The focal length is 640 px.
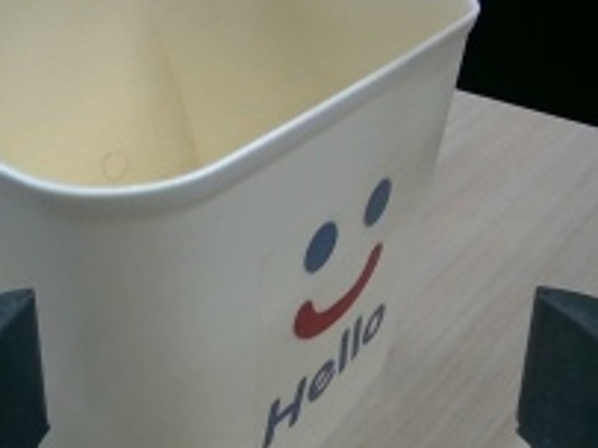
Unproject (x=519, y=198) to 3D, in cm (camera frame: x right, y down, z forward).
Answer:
(12.7, -1.4, 39.1)

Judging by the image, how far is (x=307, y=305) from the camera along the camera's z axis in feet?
0.568

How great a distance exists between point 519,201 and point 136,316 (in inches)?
12.00

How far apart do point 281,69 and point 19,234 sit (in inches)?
6.13

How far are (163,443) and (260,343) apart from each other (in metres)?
0.037

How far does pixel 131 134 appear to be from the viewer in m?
0.286

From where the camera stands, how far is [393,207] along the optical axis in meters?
0.197

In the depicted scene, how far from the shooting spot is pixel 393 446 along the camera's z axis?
0.788ft

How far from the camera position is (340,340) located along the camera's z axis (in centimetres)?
20.5

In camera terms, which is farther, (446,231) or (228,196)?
(446,231)

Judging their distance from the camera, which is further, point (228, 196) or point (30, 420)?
point (228, 196)

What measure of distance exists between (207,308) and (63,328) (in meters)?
0.034

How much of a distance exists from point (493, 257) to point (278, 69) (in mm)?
157

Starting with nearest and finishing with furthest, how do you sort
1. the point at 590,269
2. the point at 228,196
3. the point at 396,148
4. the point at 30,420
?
the point at 30,420
the point at 228,196
the point at 396,148
the point at 590,269

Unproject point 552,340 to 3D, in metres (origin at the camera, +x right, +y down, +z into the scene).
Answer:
(0.035, 0.016, 0.092)

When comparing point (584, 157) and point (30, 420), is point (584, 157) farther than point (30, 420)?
Yes

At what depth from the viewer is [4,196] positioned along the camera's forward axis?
118mm

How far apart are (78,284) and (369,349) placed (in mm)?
141

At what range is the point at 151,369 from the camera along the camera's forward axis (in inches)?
5.56

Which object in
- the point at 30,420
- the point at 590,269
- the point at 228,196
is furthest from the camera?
the point at 590,269

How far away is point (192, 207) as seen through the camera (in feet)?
0.377

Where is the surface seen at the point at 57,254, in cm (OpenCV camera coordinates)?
(-4.7, 0.6, 12.0)

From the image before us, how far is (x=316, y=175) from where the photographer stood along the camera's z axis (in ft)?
0.481
